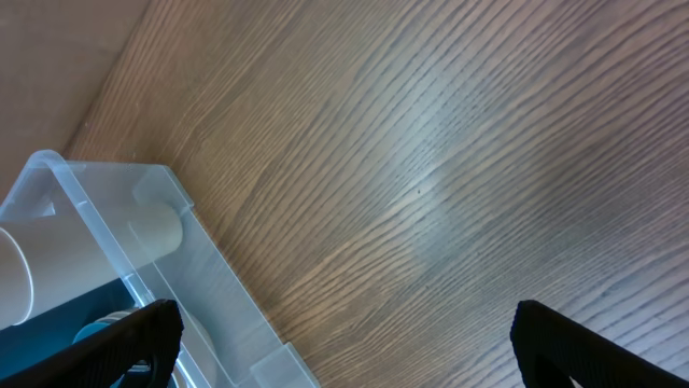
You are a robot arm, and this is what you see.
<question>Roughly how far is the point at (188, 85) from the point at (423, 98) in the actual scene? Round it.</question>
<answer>0.28 m.</answer>
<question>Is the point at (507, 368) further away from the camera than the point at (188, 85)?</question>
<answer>No.</answer>
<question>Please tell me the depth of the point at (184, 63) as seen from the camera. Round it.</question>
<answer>0.41 m.</answer>
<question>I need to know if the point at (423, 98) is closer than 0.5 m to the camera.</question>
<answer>Yes.</answer>
